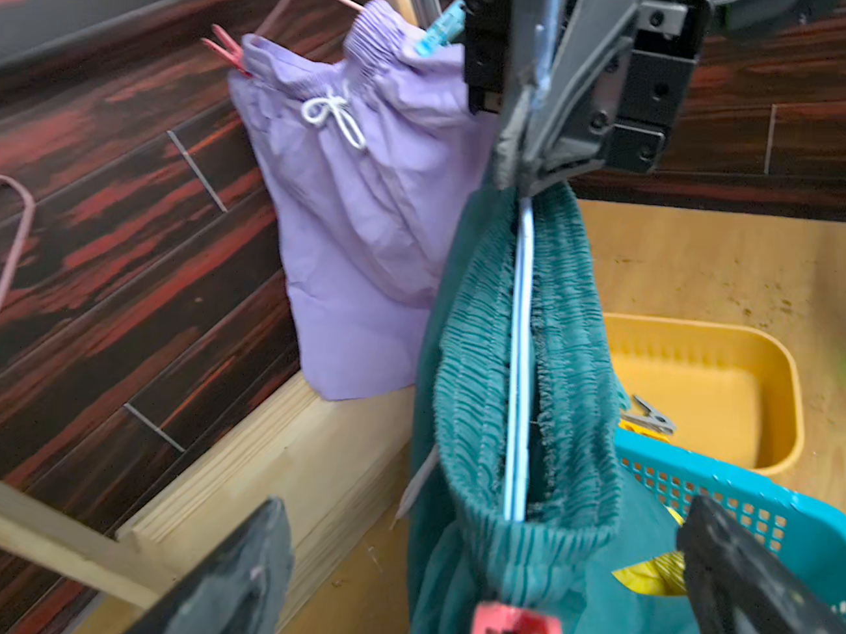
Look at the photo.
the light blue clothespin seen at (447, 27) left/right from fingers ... left 2.5 cm
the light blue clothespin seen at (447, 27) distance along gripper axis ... 34.0 cm
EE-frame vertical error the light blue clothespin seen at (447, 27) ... up 9.2 cm
